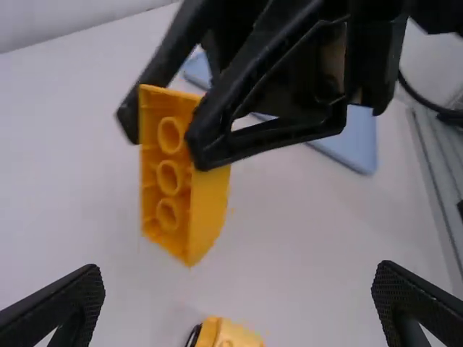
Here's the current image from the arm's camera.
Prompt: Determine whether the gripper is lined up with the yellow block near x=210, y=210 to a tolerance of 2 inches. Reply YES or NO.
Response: YES

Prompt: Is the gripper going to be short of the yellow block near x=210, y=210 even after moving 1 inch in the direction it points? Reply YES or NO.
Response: NO

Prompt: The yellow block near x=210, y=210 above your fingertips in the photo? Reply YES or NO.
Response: YES

